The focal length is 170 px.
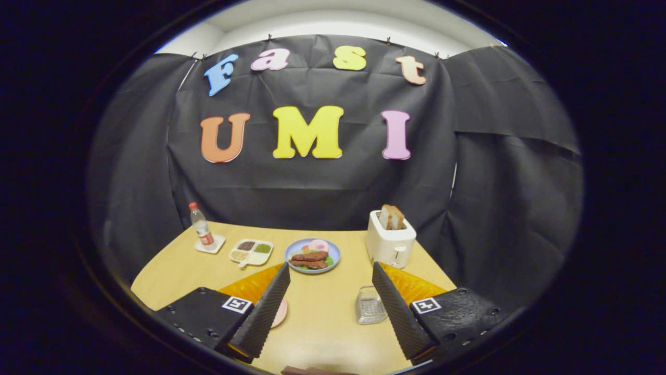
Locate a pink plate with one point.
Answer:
[281,313]

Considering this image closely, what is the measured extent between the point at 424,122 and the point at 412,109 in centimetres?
11.3

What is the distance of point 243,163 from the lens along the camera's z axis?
0.776 metres

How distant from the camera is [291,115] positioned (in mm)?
760

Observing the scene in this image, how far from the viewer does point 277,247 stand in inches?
23.80

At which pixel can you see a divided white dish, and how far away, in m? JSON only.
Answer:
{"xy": [251, 251], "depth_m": 0.530}

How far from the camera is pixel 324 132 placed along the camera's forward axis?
2.613 feet

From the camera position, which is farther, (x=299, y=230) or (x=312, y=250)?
(x=299, y=230)

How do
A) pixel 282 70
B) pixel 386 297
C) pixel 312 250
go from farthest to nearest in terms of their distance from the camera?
pixel 282 70 → pixel 312 250 → pixel 386 297

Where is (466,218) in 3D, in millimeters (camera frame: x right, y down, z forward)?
(726, 175, 726)

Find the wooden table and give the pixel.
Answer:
[322, 323]

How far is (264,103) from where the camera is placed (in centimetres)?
72.8

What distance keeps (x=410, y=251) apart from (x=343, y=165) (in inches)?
22.26

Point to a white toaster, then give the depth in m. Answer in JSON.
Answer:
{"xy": [391, 240], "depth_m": 0.444}

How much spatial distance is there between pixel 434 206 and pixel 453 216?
5.97 inches

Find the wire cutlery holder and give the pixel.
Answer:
(370, 305)

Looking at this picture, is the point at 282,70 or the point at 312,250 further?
the point at 282,70

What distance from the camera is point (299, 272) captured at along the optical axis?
0.483m

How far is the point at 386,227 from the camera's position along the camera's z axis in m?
0.531

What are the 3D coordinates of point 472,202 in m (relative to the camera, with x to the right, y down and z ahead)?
(0.735, 0.068, 0.690)

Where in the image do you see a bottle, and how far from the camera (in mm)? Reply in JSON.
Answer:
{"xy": [200, 226], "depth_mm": 458}

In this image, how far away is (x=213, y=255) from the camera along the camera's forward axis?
47.2cm

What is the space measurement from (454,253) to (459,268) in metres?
0.119
